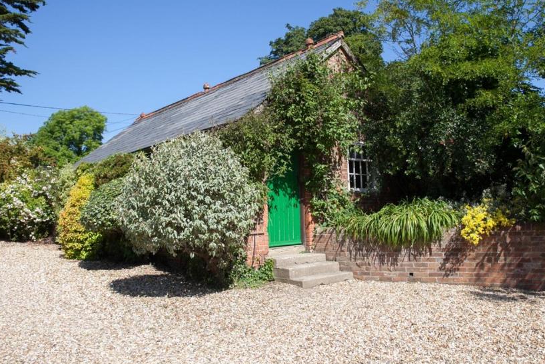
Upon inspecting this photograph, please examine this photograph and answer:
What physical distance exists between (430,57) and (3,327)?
9.06 m

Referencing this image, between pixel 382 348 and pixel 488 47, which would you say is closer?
pixel 382 348

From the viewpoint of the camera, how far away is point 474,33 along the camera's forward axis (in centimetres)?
972

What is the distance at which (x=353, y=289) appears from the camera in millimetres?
8098

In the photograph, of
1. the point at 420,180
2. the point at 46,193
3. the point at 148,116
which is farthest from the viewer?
the point at 148,116

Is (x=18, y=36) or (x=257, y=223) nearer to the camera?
(x=257, y=223)

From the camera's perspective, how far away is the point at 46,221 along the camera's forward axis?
1378cm

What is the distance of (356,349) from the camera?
5167 mm

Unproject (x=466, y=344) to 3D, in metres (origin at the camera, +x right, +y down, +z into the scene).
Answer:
(2.18, 1.82, 5.13)

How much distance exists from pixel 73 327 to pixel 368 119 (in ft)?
25.1

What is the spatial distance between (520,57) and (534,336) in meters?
6.18

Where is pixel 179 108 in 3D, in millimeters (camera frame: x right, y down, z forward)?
(-3381, -2693, 16922)

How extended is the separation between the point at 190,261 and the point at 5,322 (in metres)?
3.27

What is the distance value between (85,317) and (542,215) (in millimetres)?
7344

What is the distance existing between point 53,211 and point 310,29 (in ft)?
75.2

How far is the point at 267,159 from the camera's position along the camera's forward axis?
892 centimetres

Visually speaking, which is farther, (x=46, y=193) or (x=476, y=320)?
(x=46, y=193)

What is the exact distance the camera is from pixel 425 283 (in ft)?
27.5

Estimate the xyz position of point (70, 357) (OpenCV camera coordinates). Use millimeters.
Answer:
(-2176, 1889, 5148)

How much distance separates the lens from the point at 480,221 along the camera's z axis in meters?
7.89

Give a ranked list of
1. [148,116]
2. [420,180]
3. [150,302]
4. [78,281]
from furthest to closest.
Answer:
1. [148,116]
2. [420,180]
3. [78,281]
4. [150,302]

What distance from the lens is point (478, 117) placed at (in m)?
9.48

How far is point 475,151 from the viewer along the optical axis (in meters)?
9.12
